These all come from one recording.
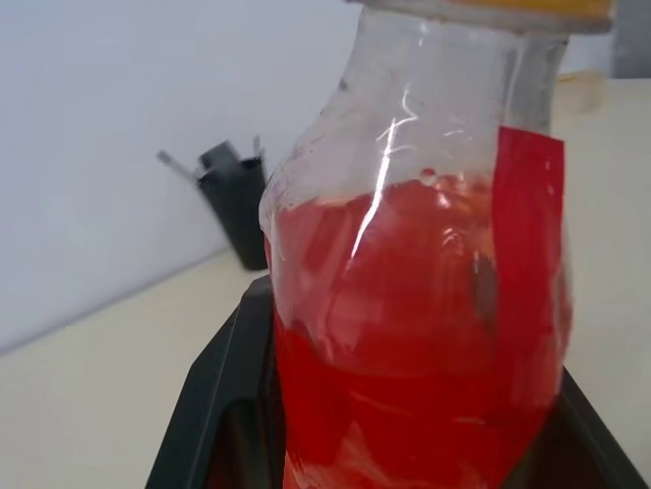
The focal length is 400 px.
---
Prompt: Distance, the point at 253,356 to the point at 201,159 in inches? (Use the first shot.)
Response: Straight line: 18.8 in.

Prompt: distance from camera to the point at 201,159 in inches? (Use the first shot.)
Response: That's 19.7 in.

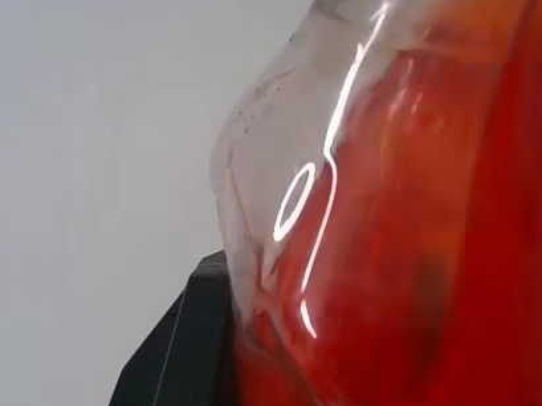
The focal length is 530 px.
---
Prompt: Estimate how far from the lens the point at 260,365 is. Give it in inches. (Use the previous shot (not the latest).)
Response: I'd say 2.4 in.

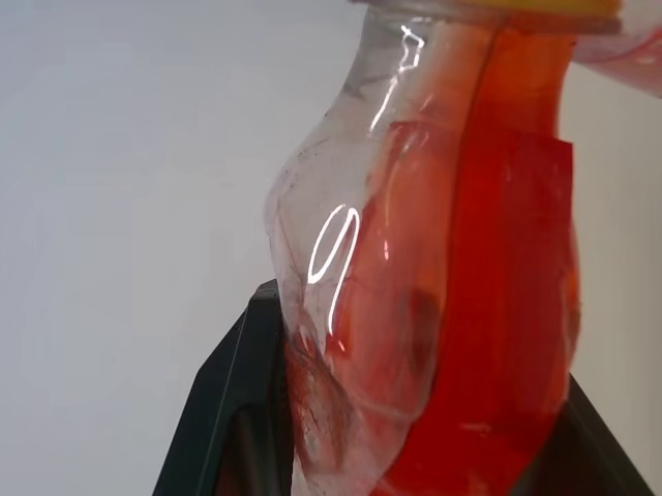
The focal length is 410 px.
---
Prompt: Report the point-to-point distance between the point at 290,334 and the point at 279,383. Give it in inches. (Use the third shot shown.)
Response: roughly 0.4 in

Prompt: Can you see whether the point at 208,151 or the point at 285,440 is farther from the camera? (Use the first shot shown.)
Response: The point at 208,151 is further.

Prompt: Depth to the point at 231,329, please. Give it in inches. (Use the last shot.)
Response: Maybe 2.8 in.

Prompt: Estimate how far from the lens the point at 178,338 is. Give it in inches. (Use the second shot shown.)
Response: Approximately 2.7 in.

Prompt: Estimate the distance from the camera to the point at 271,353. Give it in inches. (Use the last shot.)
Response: About 2.6 in.

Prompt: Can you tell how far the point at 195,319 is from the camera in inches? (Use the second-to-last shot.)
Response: 2.8 in, roughly.

